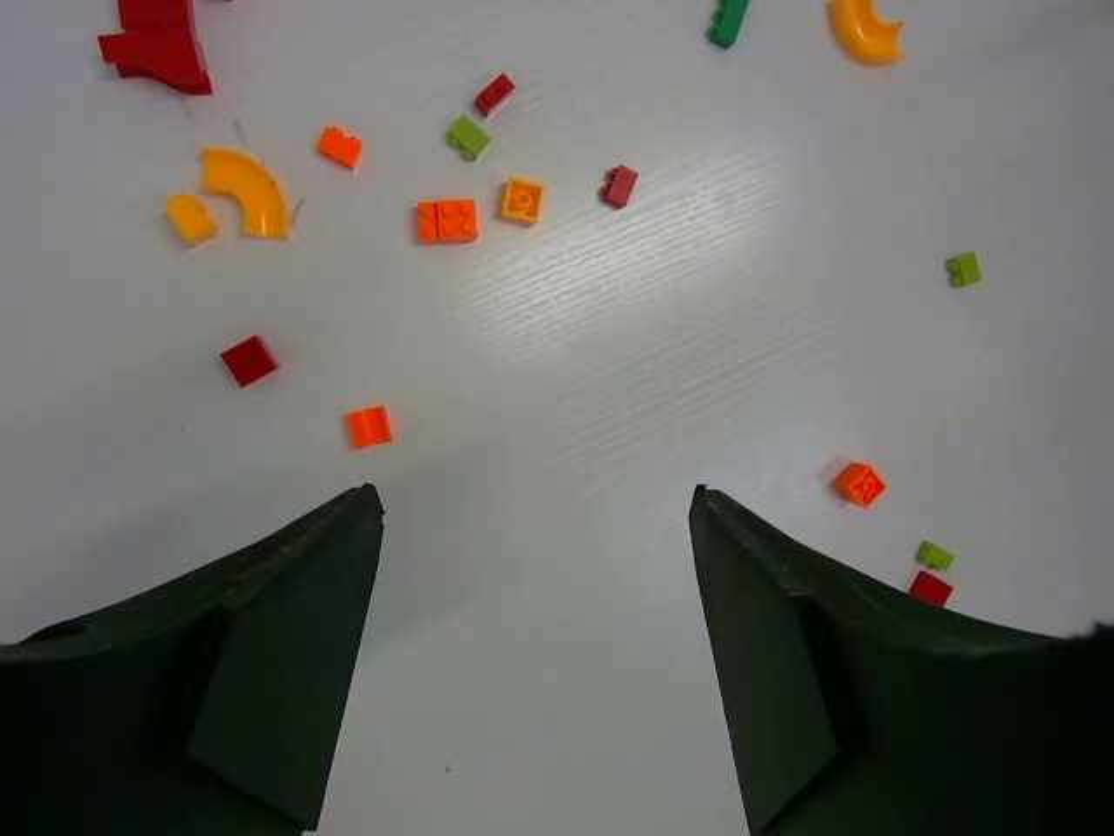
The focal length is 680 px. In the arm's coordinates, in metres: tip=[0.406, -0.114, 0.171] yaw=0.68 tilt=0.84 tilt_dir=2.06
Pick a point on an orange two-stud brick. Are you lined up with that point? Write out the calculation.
Orange two-stud brick: pixel (369, 425)
Where the gripper would land if lowered straight down: (475, 442)
Offset right in the image ~ -0.045 m
Offset up in the image ~ 0.008 m
Image right, in the arm's axes = (cos(yaw), sin(yaw)) = (cos(0.68), sin(0.68)) = (0.778, 0.629)
Image up, in the arm's axes = (-sin(yaw), cos(yaw)) = (-0.629, 0.778)
Move = offset right * image right + offset up * image up = -0.045 * (0.778, 0.629) + 0.008 * (-0.629, 0.778) = (-0.040, -0.022) m
Goal = tip + move = (0.406, -0.114) + (-0.040, -0.022) = (0.366, -0.136) m
Distance to move = sqrt((-0.040)**2 + (-0.022)**2) = 0.046 m
Lined up (within 0.02 m)? 0.046 >= 0.02, so no
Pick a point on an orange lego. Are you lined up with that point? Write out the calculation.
Orange lego: pixel (860, 486)
Where the gripper would land if lowered straight down: (475, 442)
Offset right in the image ~ 0.192 m
Offset up in the image ~ -0.028 m
Image right, in the arm's axes = (cos(yaw), sin(yaw)) = (cos(0.68), sin(0.68)) = (0.778, 0.629)
Image up, in the arm's axes = (-sin(yaw), cos(yaw)) = (-0.629, 0.778)
Move = offset right * image right + offset up * image up = 0.192 * (0.778, 0.629) + (-0.028) * (-0.629, 0.778) = (0.167, 0.099) m
Goal = tip + move = (0.406, -0.114) + (0.167, 0.099) = (0.573, -0.015) m
Distance to move = sqrt(0.167**2 + 0.099**2) = 0.194 m
Lined up (within 0.02 m)? 0.194 >= 0.02, so no
